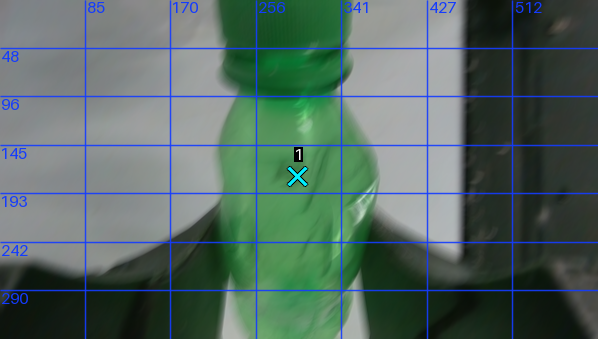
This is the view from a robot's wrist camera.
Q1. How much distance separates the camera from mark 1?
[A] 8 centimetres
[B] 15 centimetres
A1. A

